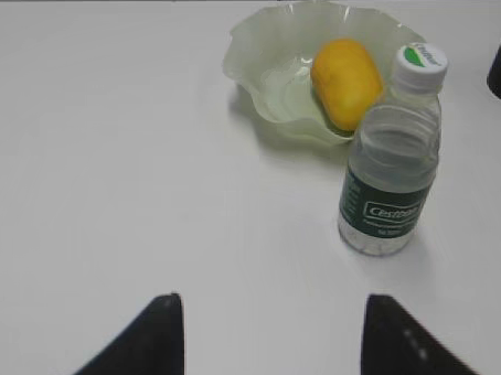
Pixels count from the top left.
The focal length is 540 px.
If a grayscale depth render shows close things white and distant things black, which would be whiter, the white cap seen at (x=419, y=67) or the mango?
The white cap.

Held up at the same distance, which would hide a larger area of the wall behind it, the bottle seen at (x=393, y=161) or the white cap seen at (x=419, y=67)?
The bottle.

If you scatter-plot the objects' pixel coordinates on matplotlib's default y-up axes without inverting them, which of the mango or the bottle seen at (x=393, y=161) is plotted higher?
The bottle.

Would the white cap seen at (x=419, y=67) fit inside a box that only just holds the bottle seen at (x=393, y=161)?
Yes.

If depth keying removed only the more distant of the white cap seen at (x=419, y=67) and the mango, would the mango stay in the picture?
No.

